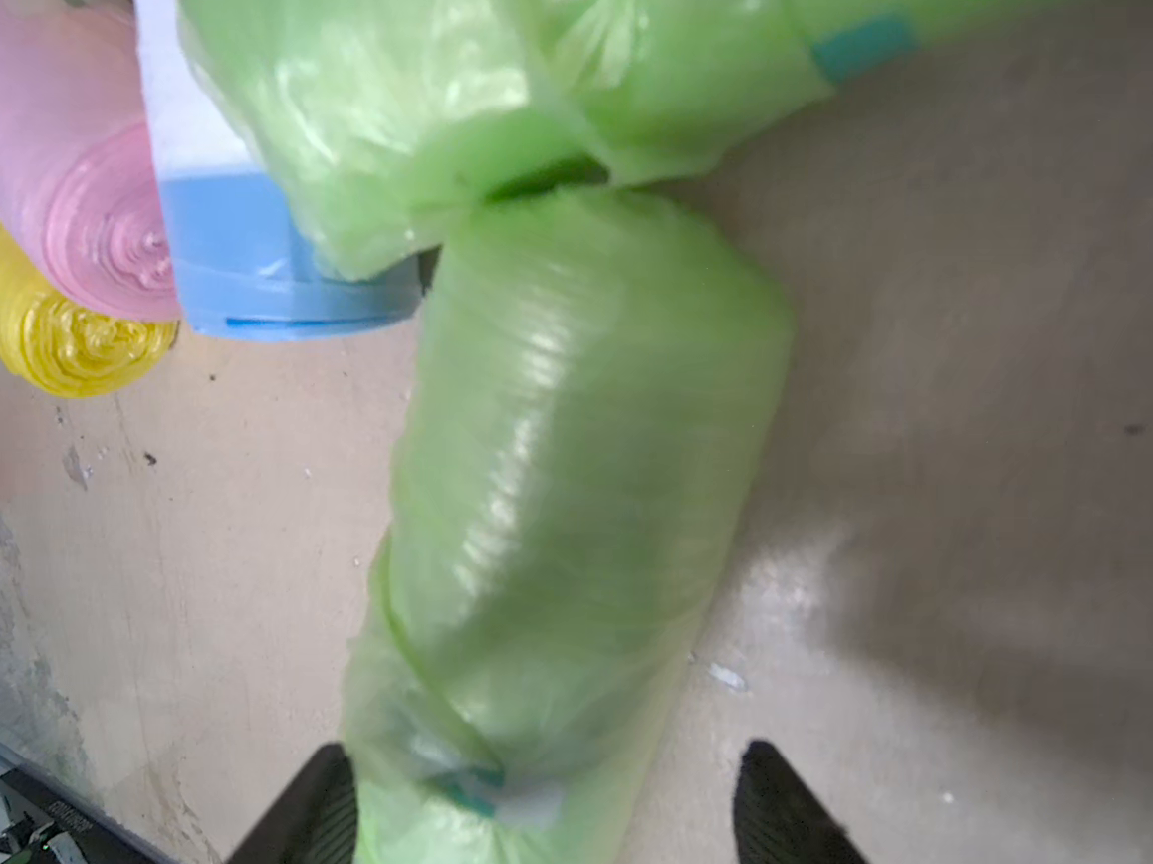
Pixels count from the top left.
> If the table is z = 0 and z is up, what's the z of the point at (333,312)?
Its height is 0.03 metres.
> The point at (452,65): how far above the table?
It's 0.05 metres up.
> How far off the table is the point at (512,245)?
It's 0.04 metres up.
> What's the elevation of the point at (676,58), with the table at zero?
It's 0.04 metres up.
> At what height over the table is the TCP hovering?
The tips are 0.04 metres up.
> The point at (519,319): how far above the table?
Its height is 0.04 metres.
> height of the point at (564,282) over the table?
Its height is 0.04 metres.
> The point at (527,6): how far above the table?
It's 0.05 metres up.
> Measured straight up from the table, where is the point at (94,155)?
It's 0.04 metres up.
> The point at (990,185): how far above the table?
It's 0.00 metres up.
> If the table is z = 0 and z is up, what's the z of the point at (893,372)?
Its height is 0.00 metres.
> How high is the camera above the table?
It's 0.11 metres up.
